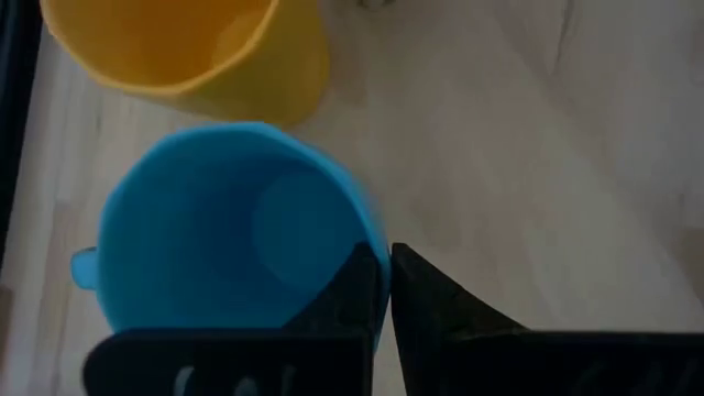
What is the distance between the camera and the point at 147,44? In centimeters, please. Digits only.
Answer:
15.7
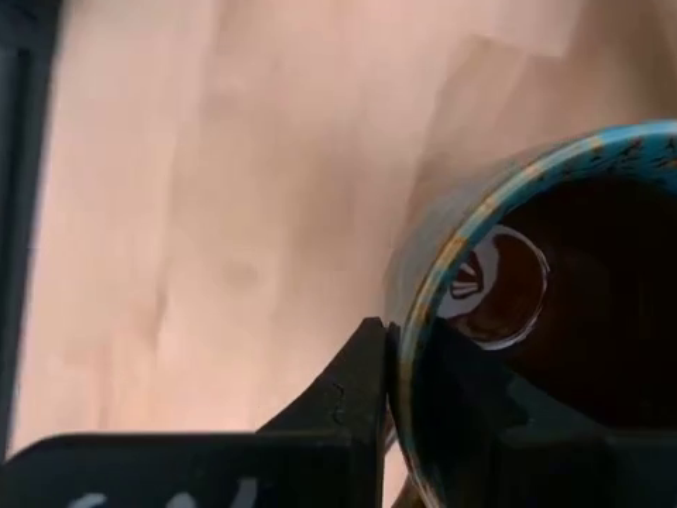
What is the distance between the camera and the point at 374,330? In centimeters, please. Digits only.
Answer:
9.7
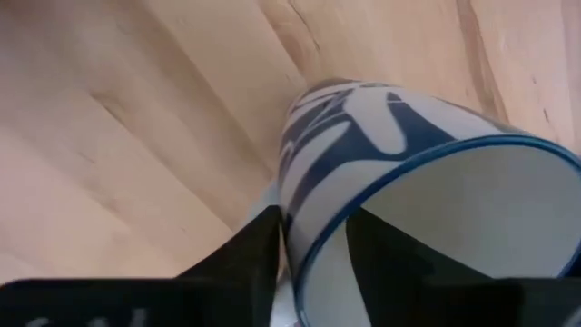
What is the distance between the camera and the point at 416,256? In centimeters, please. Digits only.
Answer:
6.7
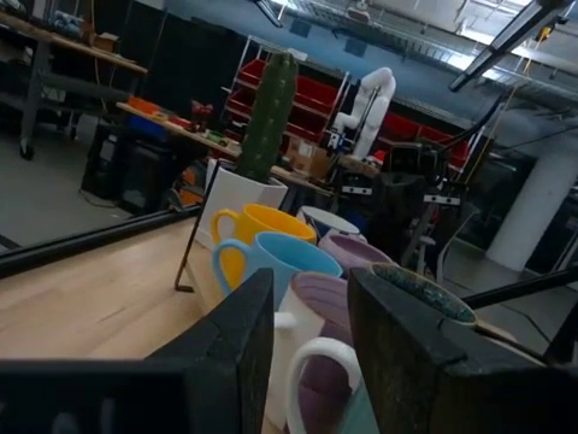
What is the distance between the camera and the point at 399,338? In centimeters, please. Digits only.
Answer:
7.3
